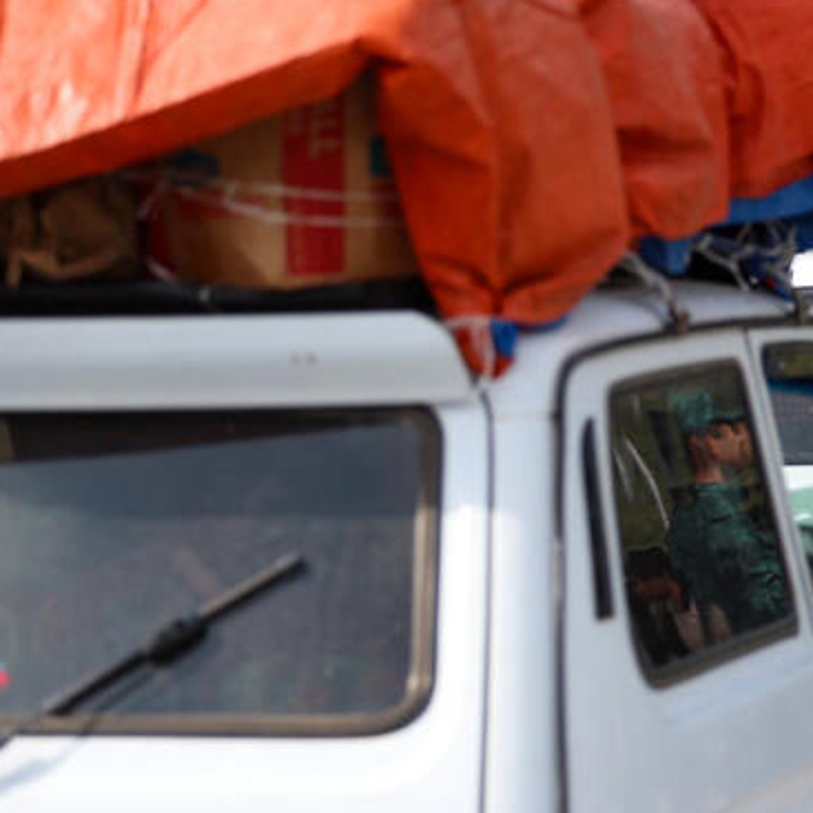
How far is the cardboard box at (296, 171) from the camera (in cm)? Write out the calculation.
Opposite edges: (144, 217), (402, 217)
Real size ≈ 34.3 cm
Size in the image = 402 - 144 = 258 px
Focal length ≈ 2980 px
Depth = focal length × real size / size in the image = 2980 × 34.3 / 258 = 396.2 cm
